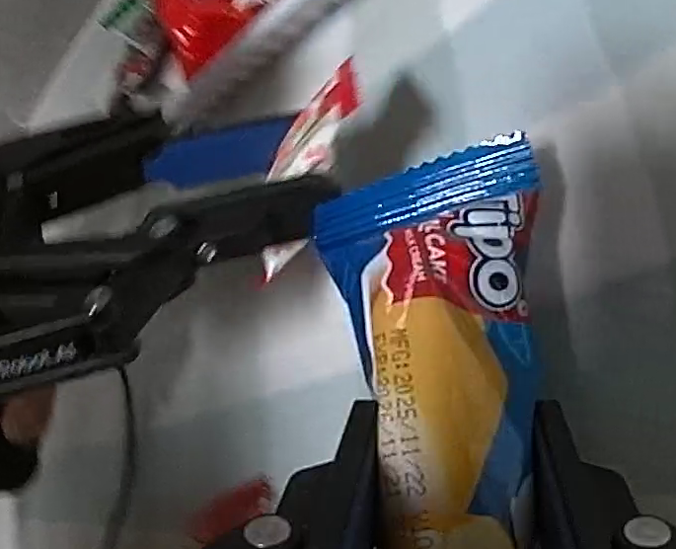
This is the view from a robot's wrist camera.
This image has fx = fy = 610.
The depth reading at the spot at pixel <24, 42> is 532 mm.
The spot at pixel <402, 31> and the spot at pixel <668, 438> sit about 180 mm from each other.
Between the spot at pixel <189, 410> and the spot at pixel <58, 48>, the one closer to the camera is the spot at pixel <189, 410>.
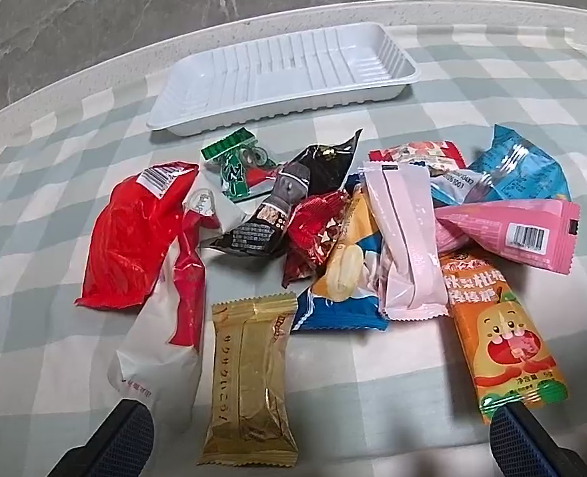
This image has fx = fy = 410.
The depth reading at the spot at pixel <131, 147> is 437 mm.
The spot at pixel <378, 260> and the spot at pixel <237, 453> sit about 122 mm from each other.
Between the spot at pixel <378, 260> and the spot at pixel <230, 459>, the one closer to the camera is the spot at pixel <230, 459>.
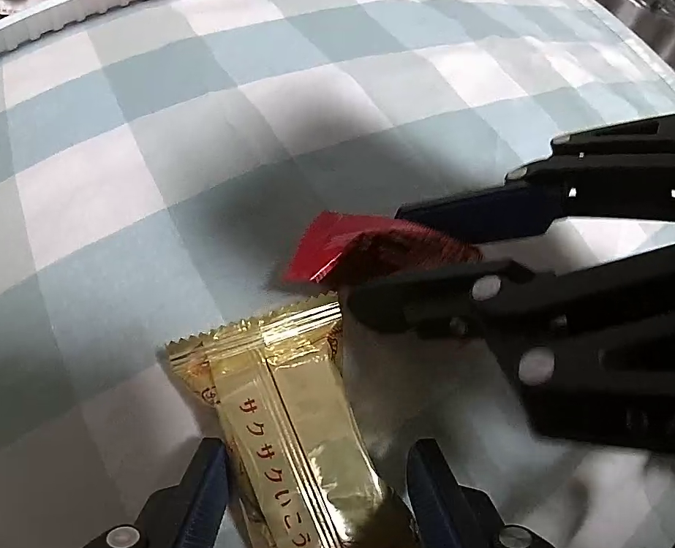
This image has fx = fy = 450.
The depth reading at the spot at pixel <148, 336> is 138 mm.
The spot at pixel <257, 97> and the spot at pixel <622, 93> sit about 296 mm from each other.
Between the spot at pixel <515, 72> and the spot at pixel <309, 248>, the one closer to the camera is the spot at pixel <309, 248>.
